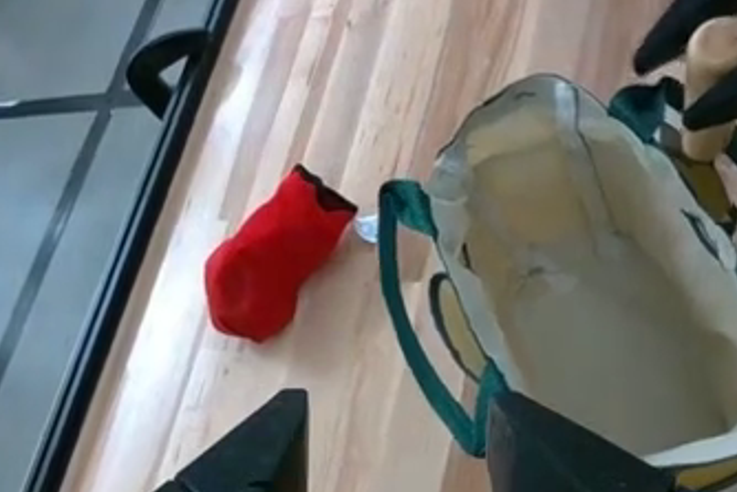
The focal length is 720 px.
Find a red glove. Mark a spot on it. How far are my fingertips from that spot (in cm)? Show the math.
Where the fingertips would meet: at (397, 435), depth ≈ 11.0 cm
Red glove: at (261, 268), depth ≈ 51.4 cm
Forward = object depth - fingertip depth = 51.4 - 11.0 = 40.4 cm
Right of the fingertips ≈ -6.0 cm
Down from the fingertips ≈ -4.9 cm
Distance = √(forward² + right² + down²) = √(40.4² + (-6.0)² + (-4.9)²) = 41.1 cm
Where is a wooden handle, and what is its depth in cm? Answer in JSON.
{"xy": [720, 40], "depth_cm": 20.0}
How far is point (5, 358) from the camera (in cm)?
198.7
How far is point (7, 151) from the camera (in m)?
2.41
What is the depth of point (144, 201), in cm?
65.2
